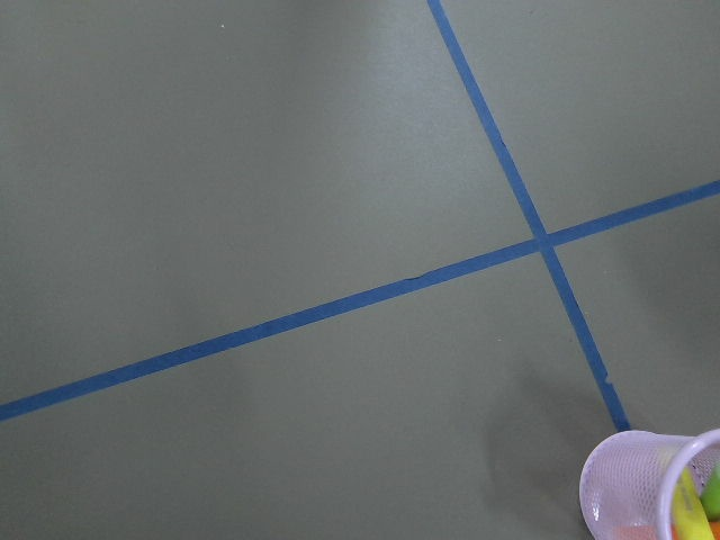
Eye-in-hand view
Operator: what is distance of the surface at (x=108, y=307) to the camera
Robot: 35.7 centimeters
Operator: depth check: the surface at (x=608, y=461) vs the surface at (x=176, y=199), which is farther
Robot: the surface at (x=176, y=199)
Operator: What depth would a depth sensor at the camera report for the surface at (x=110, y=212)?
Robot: 37.5 centimeters
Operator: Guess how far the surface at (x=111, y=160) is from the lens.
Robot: 38.5 centimeters
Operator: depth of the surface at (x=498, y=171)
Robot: 39.1 centimeters
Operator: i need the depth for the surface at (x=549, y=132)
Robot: 40.0 centimeters
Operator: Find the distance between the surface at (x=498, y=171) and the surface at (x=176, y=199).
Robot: 23.9 centimeters
